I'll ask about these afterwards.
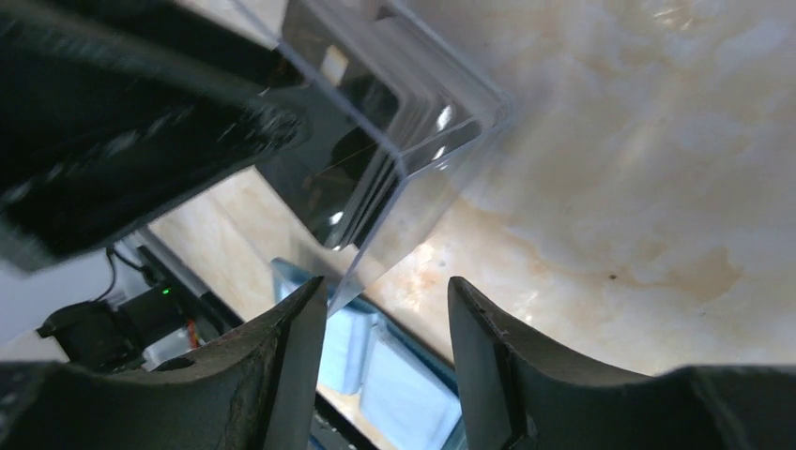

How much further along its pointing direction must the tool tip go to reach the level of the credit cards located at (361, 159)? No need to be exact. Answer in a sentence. Looking down the gripper's axis, the fingertips are behind the credit cards located at (361, 159) by 0.03 m.
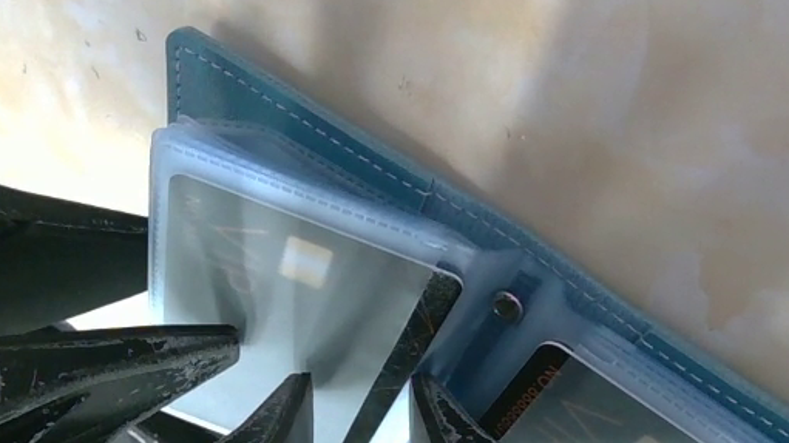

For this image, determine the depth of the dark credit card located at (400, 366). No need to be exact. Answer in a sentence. Seen from the camera, the dark credit card located at (400, 366) lies at a depth of 0.14 m.
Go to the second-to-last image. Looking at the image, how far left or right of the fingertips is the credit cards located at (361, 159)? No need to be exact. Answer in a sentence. The lateral offset of the credit cards located at (361, 159) from the gripper fingertips is 0.01 m left.
